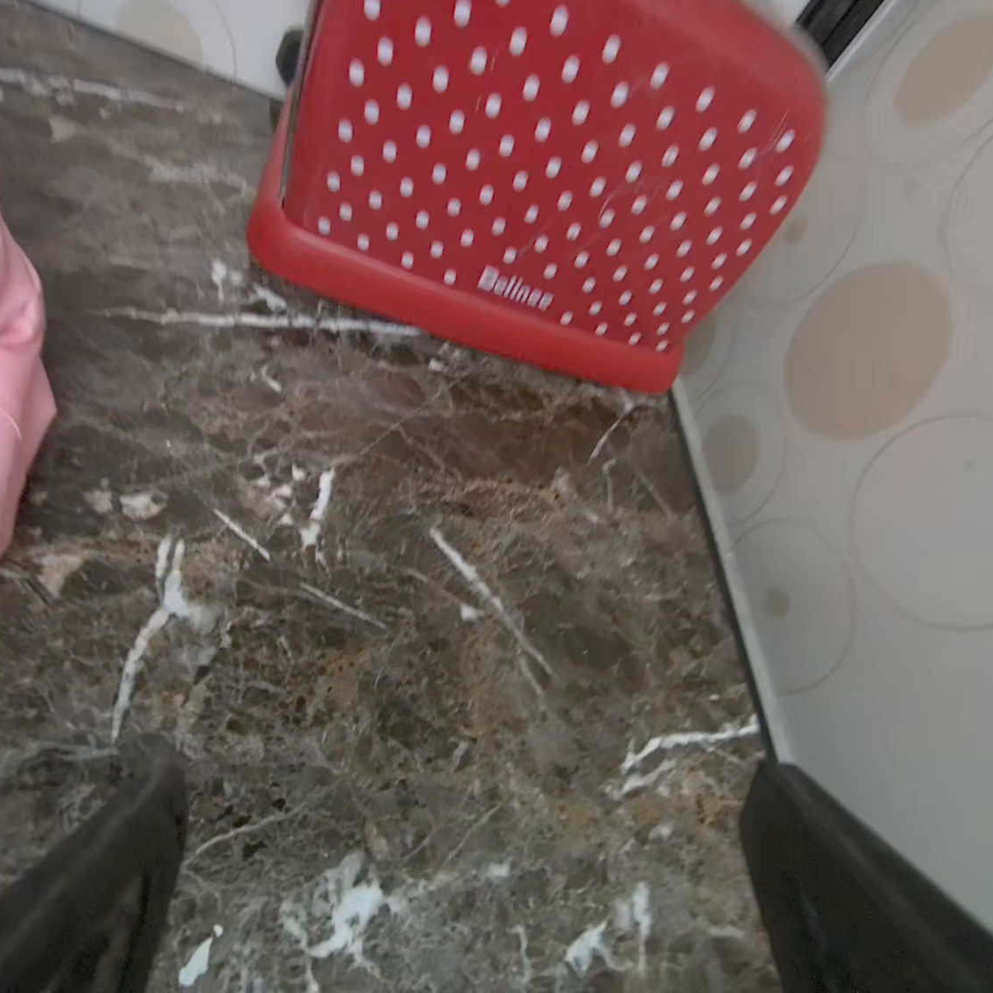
According to the camera on the gripper, do we move up or down to point at the red polka-dot toaster?
=> up
What is the depth gap between the gripper fingertips and the red polka-dot toaster, along the approach direction only (inches)? Number only.
=> 9.6
Would you need to slide right to line up with the red polka-dot toaster? Write 1 for yes and 0 for no.
=> 1
